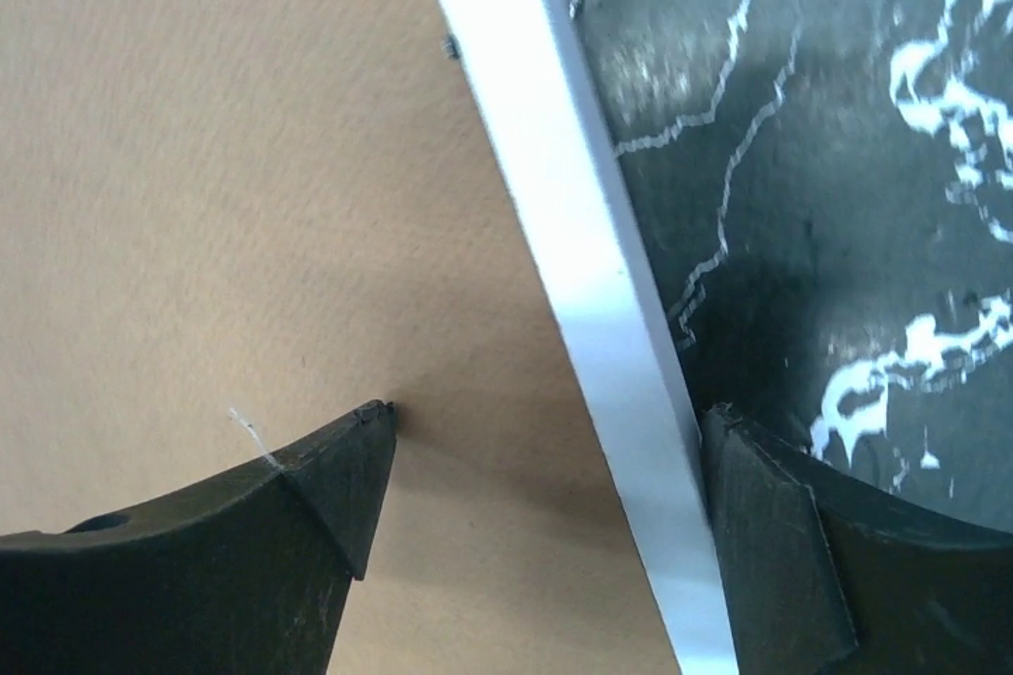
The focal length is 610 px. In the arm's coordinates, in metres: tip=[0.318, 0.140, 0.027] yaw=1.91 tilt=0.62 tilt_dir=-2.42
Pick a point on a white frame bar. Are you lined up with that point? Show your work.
White frame bar: at (514, 34)
Spot straight below the gripper: (543, 416)
Error right in the image ≈ 0.000 m
Error up in the image ≈ 0.083 m
Image right, in the arm's axes = (cos(yaw), sin(yaw)) = (cos(1.91), sin(1.91)) = (-0.333, 0.943)
Image up, in the arm's axes = (-sin(yaw), cos(yaw)) = (-0.943, -0.333)
Move = error right × image right + error up × image up = 0.000 × (-0.333, 0.943) + 0.083 × (-0.943, -0.333) = (-0.078, -0.028) m
Goal = tip + move = (0.318, 0.140) + (-0.078, -0.028) = (0.240, 0.112) m
Distance to move = √((-0.078)² + (-0.028)²) = 0.083 m
Lined up (within 0.02 m)? 0.083 ≥ 0.02, so no
